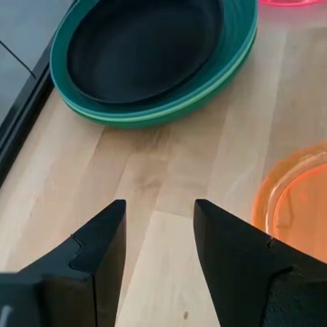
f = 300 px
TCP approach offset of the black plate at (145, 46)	0.292 meters
